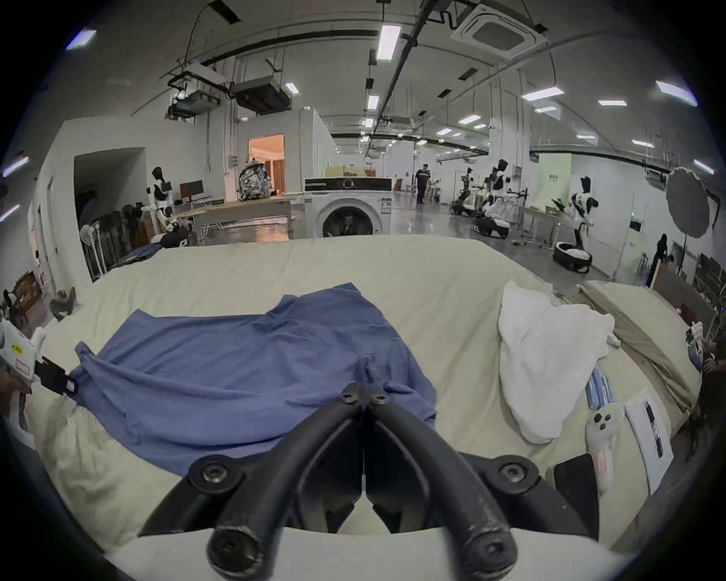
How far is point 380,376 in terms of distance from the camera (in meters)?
0.273

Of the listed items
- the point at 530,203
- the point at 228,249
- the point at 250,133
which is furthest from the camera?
the point at 250,133

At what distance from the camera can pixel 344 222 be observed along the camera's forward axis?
56.56 inches

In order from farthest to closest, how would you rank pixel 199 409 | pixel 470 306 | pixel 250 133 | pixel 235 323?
pixel 250 133 → pixel 470 306 → pixel 235 323 → pixel 199 409

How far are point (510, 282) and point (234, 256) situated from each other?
945 millimetres

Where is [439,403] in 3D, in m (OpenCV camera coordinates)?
(0.100, 0.147, 0.243)

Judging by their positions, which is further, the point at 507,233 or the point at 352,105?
the point at 352,105

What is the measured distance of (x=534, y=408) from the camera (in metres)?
0.191

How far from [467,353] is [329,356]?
22.2 cm

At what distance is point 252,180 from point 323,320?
1320 mm

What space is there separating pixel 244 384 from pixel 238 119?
7.486 m

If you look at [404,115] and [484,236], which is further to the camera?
[404,115]

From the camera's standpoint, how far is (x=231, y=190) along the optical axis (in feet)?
16.497

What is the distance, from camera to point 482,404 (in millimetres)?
233

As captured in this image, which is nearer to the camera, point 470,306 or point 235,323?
point 235,323

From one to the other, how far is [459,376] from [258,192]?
1475 mm

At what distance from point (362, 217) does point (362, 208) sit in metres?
0.071

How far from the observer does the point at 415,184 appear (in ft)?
21.785

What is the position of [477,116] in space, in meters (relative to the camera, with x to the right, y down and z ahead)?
(3.769, -5.727, 4.876)

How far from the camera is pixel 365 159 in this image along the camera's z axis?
6.728m

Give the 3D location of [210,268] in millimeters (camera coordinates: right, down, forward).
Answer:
(-530, -77, 627)

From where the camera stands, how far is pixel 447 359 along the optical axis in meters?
0.309

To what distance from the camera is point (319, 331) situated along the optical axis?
1.152ft
